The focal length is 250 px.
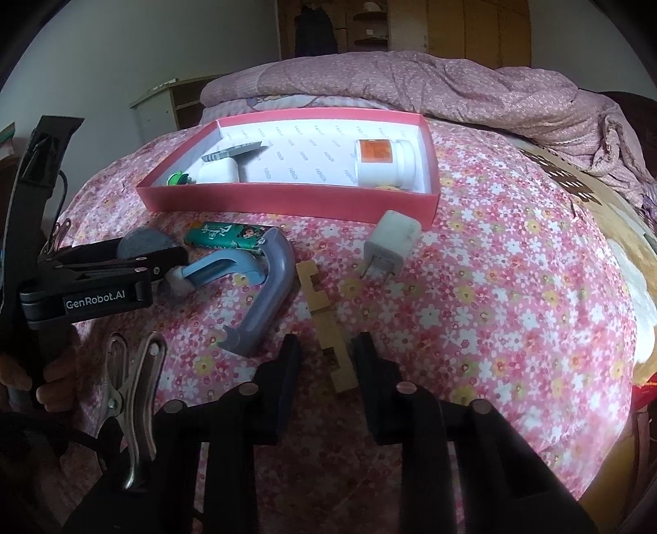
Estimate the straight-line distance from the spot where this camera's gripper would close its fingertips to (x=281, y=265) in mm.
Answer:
54

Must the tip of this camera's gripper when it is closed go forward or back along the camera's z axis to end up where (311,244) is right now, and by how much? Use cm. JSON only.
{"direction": "forward", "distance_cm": 3.9}

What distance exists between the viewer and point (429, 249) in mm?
159

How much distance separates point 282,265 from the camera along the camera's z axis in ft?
0.48

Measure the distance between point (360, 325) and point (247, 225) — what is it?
10.4 centimetres

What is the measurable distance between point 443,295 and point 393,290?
0.100ft

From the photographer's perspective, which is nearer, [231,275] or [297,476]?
[297,476]

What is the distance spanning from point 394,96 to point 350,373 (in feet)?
2.49

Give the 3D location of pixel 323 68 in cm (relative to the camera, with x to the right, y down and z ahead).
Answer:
(-1.8, -66.2, 60.7)

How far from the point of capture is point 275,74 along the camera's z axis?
2.068ft

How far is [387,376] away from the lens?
0.09m

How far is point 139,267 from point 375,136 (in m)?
0.28

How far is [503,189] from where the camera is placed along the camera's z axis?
0.570 ft

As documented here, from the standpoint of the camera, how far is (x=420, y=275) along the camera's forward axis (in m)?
0.15

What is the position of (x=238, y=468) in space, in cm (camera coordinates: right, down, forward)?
(-2.2, 4.8, 4.6)

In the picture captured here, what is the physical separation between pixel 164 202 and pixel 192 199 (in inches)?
1.72

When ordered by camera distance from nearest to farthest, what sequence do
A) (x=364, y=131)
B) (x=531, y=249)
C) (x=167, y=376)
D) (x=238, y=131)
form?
(x=167, y=376) < (x=531, y=249) < (x=364, y=131) < (x=238, y=131)

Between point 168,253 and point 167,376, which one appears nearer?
point 167,376

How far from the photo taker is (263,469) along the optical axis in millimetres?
90

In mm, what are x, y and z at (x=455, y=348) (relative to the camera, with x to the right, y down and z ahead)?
(67, 38, 118)

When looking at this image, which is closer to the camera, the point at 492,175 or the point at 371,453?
the point at 371,453

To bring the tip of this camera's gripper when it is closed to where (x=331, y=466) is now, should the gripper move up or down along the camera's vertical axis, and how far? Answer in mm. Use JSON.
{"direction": "down", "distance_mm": 50}

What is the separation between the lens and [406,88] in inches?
22.26

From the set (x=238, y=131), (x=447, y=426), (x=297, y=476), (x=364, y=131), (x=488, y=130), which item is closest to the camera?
(x=447, y=426)

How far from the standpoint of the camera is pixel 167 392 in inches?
4.43

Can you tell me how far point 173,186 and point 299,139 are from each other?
0.16m

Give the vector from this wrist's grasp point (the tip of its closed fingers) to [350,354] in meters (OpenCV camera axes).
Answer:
(0.010, 0.003, -0.007)
